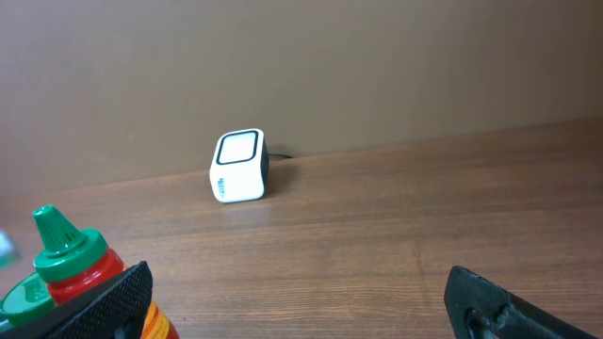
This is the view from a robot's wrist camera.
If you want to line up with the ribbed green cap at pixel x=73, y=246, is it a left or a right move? Left.
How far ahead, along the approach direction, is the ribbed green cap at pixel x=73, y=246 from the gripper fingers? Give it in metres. Approx. 0.078 m.
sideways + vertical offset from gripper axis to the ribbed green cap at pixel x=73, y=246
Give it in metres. 0.140 m to the left / 0.051 m down.
